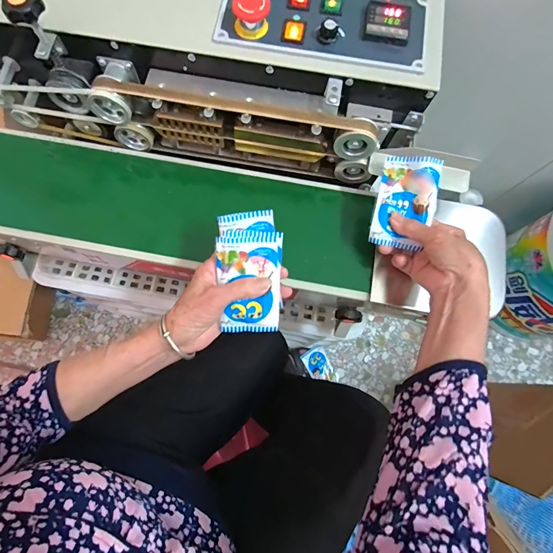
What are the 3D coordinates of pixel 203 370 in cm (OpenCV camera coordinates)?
(-9.8, 12.3, 42.4)

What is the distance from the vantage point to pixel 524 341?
0.90 m

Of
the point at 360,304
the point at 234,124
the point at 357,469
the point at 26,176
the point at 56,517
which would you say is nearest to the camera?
the point at 56,517

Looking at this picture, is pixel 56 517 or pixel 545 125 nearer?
pixel 56 517

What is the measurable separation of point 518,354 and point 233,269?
87.1 cm

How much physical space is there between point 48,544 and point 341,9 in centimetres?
55.2

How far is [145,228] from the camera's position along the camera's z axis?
1.17m

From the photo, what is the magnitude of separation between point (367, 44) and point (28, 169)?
90.8 centimetres

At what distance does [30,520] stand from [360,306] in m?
0.42

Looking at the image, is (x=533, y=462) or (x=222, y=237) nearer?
(x=222, y=237)

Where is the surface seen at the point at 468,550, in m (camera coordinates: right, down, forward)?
(0.131, 0.190, 0.238)

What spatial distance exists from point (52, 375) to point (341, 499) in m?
0.33

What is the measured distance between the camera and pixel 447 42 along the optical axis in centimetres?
67.5

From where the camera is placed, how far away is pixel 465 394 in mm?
291

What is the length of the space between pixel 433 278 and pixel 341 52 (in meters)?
0.27

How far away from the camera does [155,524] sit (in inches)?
10.44

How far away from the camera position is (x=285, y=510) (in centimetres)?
36.9

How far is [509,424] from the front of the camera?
61.8cm

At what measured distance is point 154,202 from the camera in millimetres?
1135

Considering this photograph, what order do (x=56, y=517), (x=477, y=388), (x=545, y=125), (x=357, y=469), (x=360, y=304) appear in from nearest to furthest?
(x=56, y=517), (x=477, y=388), (x=357, y=469), (x=360, y=304), (x=545, y=125)

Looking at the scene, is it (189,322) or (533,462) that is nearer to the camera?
(189,322)

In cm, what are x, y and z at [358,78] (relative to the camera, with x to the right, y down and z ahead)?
(8.7, -21.7, 37.5)

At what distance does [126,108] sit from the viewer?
39.6 cm
